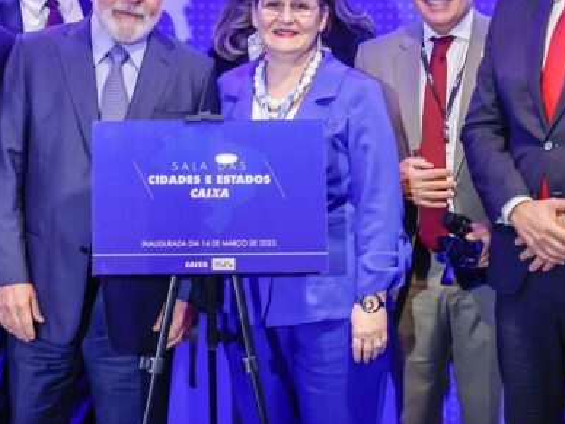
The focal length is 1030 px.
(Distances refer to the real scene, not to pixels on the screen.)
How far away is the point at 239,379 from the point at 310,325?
0.34 meters

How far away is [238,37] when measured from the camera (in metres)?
4.19

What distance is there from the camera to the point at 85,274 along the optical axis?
3156mm

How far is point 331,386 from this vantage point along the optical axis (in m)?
3.26

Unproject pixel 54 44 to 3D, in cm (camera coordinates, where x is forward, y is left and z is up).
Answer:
(323, 72, 53)

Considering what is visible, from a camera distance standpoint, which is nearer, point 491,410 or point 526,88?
point 526,88

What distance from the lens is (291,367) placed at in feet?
10.9

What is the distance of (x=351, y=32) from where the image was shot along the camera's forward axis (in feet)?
14.1

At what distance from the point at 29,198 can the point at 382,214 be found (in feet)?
3.63

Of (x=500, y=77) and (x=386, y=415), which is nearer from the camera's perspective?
(x=500, y=77)

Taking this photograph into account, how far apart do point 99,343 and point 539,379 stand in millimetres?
1362

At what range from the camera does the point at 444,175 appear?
11.8 ft

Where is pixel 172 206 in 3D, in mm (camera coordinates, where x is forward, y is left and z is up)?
(2853, 306, 16)

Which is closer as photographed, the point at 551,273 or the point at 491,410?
the point at 551,273

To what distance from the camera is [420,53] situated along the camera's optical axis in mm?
3823

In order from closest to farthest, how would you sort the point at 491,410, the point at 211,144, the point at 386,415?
the point at 211,144
the point at 491,410
the point at 386,415

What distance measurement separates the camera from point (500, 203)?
308 cm

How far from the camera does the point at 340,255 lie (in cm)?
325

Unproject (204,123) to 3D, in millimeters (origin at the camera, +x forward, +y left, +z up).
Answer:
(2851, 217, 247)

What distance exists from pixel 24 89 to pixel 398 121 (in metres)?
1.36

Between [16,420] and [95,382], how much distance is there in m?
0.28

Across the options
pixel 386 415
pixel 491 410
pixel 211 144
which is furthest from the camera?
pixel 386 415

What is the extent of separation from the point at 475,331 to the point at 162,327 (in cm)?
127
